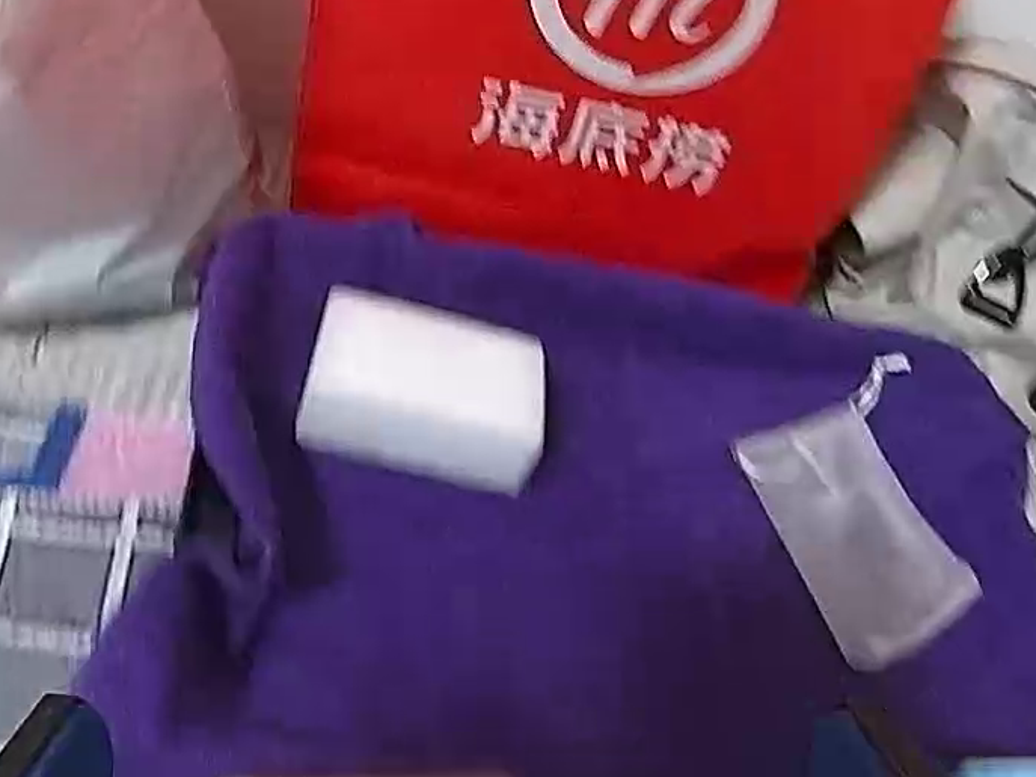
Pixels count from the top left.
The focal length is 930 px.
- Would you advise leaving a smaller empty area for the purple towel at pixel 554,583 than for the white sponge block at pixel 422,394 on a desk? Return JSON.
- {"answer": "no"}
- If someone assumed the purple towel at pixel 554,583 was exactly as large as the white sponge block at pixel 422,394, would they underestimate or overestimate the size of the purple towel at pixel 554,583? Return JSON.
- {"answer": "underestimate"}
